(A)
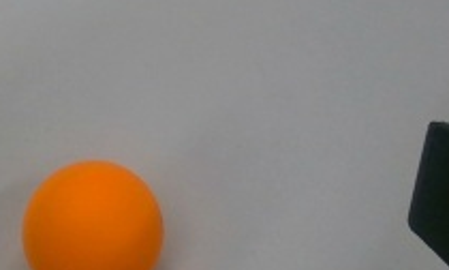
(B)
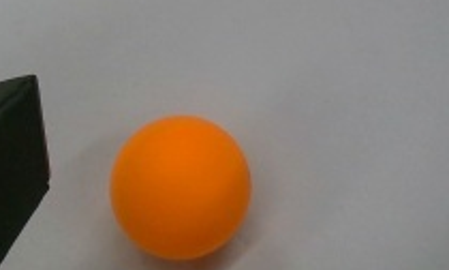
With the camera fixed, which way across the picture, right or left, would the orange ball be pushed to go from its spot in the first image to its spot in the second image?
Right.

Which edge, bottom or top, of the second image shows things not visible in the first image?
Bottom.

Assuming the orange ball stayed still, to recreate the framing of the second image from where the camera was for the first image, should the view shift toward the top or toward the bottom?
Toward the bottom.

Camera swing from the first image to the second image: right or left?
Left.

